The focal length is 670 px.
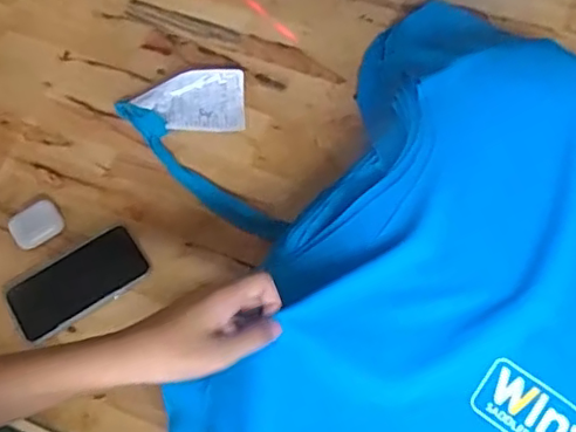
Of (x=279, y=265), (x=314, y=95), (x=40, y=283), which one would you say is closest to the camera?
(x=279, y=265)

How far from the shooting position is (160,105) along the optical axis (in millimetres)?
778

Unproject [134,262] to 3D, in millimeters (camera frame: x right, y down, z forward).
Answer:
(-161, 49, 694)

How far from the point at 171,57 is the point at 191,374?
48.9 centimetres

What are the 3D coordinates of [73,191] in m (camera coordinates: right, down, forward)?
(-0.243, -0.028, 0.744)

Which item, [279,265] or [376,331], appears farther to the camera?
[279,265]

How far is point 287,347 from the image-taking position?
0.515 metres

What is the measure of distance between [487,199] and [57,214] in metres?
0.445

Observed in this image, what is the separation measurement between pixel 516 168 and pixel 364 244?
0.527ft

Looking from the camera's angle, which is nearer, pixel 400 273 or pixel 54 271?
pixel 400 273

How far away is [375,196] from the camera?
0.604 metres

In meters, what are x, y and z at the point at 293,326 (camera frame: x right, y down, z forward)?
(0.004, 0.084, 0.515)

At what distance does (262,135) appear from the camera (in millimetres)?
785

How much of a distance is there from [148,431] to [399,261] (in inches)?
11.04

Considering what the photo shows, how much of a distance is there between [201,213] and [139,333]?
0.289 meters

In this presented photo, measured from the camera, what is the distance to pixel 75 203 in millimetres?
739

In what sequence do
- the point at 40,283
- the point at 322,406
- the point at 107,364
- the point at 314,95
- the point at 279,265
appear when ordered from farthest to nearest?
the point at 314,95, the point at 40,283, the point at 279,265, the point at 322,406, the point at 107,364

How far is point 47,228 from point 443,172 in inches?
16.39

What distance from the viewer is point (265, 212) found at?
2.430 feet

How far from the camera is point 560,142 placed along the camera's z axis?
24.72 inches

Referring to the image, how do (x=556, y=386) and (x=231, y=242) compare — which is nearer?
(x=556, y=386)

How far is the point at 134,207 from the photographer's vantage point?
73.1cm

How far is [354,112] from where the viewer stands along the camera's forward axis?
804 millimetres
